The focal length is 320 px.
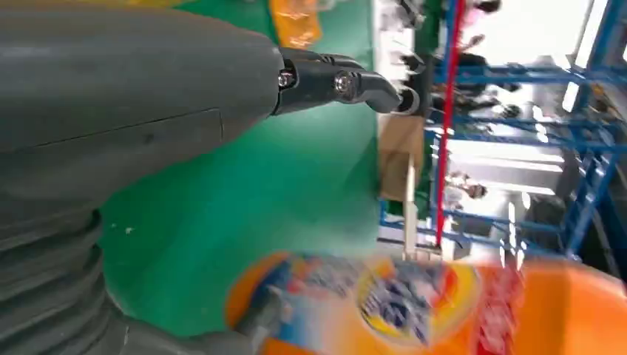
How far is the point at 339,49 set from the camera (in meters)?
0.64

